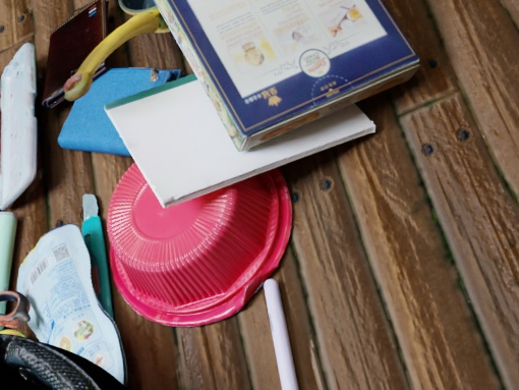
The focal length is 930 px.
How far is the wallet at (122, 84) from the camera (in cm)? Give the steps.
Edge pixels: (58, 145), (180, 71)
Real span ≈ 15.2 cm
Apparent span = √((180 − 58)² + (145 − 71)²) = 143 px
Depth = focal length × real span ÷ apparent span = 930 × 15.2 ÷ 143 = 98.9 cm
